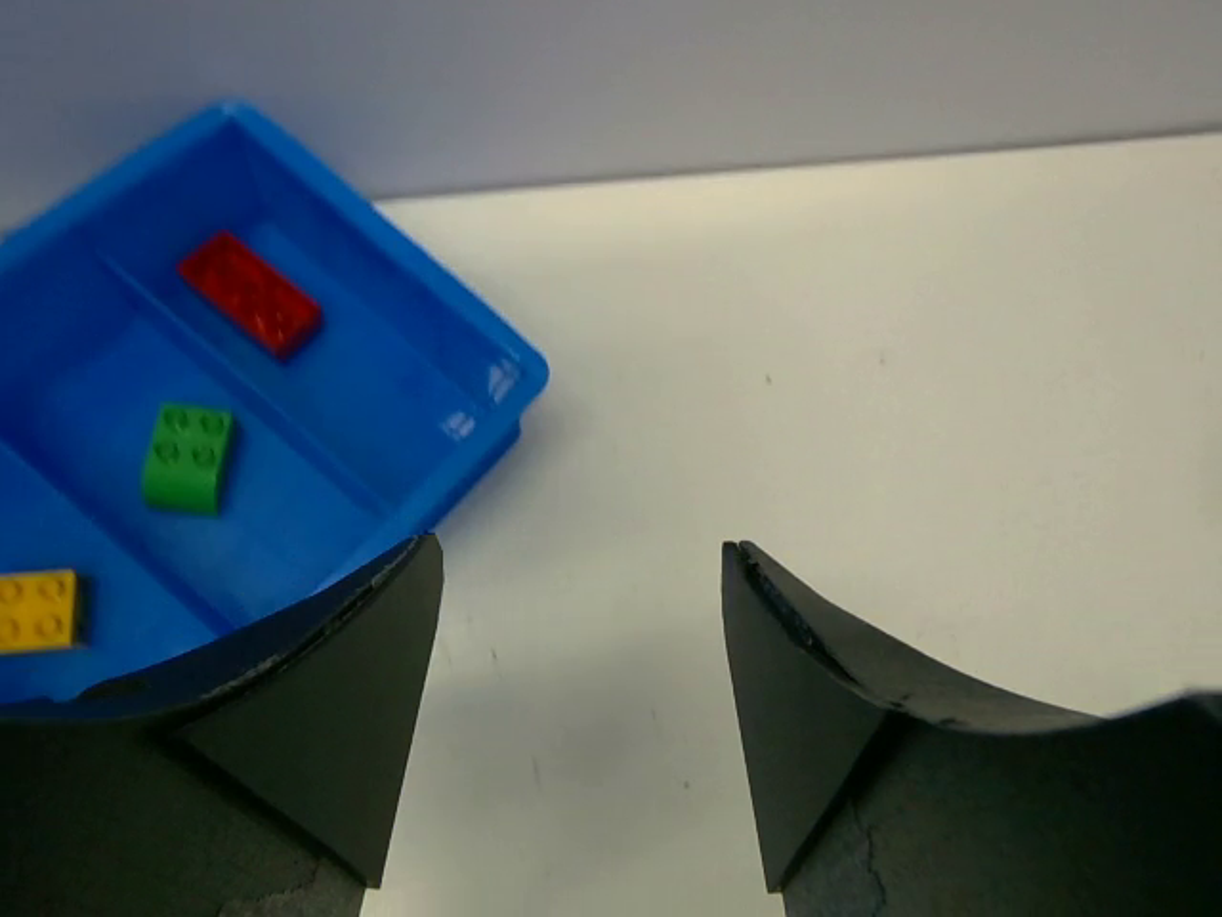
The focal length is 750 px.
If a push sent the red brick at (x=249, y=293) sliding away from the yellow brick at (x=41, y=610), which direction would it head from the camera's viewpoint, right or left?
Right
If the yellow brick at (x=41, y=610) were mistakenly moved to exactly where the red brick at (x=249, y=293) is, would it shift to the left or right?
Right
To spot the green brick at (x=189, y=457) near the end of an edge-to-edge sweep of the photo, should the sweep begin at the right or left edge?
Right
